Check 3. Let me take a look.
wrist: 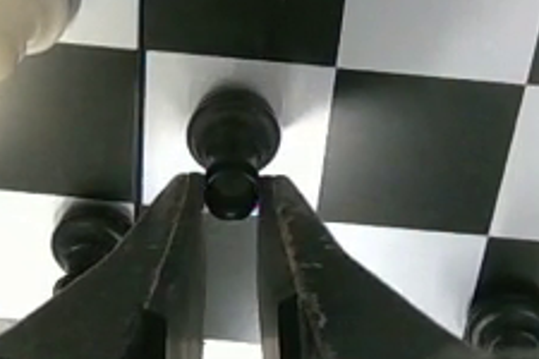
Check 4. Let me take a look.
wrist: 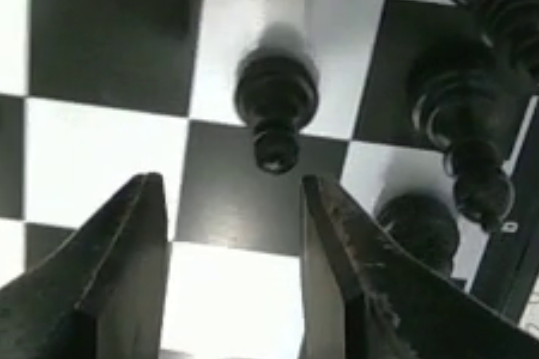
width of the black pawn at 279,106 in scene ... 1.5 cm
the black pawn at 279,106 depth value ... 16.8 cm
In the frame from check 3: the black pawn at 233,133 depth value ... 15.5 cm
